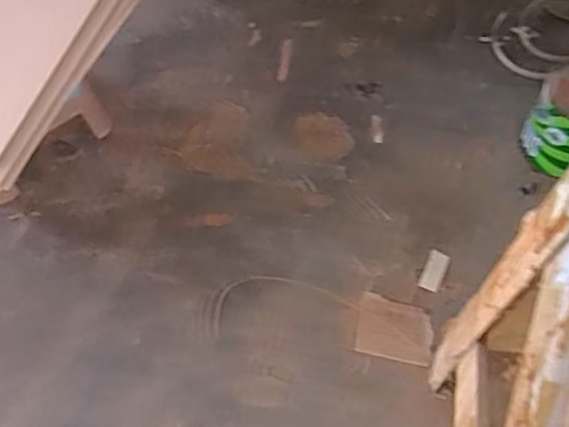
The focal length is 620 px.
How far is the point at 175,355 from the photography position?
132.1 centimetres

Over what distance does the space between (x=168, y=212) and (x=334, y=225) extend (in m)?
0.406

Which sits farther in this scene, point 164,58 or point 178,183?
point 164,58

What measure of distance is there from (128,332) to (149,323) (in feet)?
0.159

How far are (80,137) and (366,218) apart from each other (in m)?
0.762

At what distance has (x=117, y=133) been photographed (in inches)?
63.50

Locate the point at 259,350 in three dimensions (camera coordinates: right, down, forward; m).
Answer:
(-0.055, 0.294, 1.340)

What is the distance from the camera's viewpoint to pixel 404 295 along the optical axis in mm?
1412

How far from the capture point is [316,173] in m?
1.571

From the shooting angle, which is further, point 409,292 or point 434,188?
point 434,188

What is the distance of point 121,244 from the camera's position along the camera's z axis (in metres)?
1.463

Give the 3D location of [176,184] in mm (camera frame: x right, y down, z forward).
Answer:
(-271, -72, 1555)

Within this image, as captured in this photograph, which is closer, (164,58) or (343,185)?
(343,185)

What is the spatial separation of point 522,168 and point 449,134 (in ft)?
0.685

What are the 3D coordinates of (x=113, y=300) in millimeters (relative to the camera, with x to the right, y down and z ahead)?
(-383, 193, 1378)

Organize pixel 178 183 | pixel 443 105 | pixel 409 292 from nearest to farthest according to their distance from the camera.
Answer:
1. pixel 409 292
2. pixel 178 183
3. pixel 443 105

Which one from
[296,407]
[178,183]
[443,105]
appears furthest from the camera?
[443,105]

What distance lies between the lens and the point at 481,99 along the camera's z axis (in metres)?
1.764

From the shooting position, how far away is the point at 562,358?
0.568 meters

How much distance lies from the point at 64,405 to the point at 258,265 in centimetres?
51.3

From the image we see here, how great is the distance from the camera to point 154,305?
1.378 metres

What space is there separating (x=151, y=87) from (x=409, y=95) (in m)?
0.713

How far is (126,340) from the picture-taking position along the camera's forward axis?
133.0 centimetres
